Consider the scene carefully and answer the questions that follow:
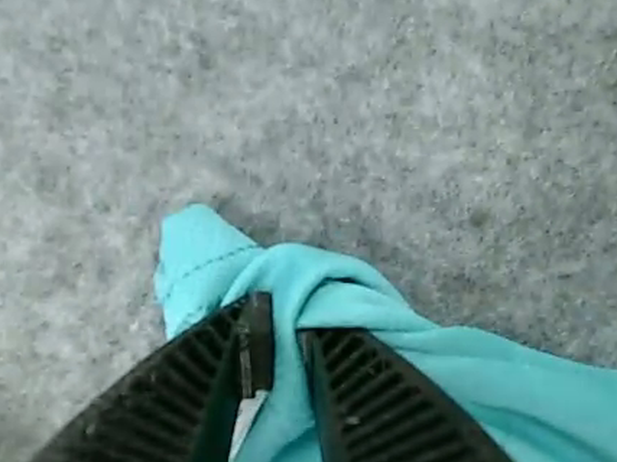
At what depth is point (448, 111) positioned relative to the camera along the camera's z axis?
133 millimetres

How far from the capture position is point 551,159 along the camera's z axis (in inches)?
5.37

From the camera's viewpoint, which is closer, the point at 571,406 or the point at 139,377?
the point at 139,377

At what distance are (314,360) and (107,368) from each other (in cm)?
4.7

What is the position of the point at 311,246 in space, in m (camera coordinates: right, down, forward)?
(0.001, 0.003, 0.134)

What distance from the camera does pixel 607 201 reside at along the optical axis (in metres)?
0.138

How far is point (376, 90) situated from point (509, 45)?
29mm

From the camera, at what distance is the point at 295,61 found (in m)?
0.129

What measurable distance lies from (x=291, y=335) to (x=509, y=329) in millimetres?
49

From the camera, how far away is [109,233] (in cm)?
13.1

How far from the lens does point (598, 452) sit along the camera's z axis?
12.5 cm

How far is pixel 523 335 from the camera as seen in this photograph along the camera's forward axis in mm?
140

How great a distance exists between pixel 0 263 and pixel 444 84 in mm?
96

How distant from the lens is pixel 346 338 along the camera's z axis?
0.380 ft

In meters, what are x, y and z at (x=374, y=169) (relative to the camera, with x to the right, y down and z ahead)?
(0.014, -0.013, 0.133)

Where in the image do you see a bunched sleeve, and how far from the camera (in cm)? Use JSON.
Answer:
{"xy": [335, 299], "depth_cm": 12.1}

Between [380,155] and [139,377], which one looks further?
[380,155]
